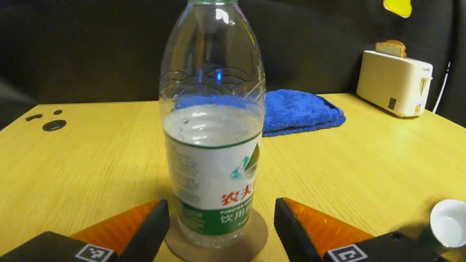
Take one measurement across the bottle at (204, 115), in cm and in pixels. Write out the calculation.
True size ≈ 5.6 cm
Opposite edges: (161, 116), (264, 115)
Size in the image = √((264 − 161)² + (116 − 115)²) = 103 px
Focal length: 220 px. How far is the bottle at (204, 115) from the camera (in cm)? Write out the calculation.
Distance = focal length × true size ÷ size in the image = 220 × 5.6 ÷ 103 = 12.0 cm
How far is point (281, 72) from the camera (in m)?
0.486
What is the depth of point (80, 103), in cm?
44.6
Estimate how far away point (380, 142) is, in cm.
33.9
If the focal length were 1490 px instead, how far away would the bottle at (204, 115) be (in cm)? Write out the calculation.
Distance = focal length × true size ÷ size in the image = 1490 × 5.6 ÷ 103 = 81.0 cm
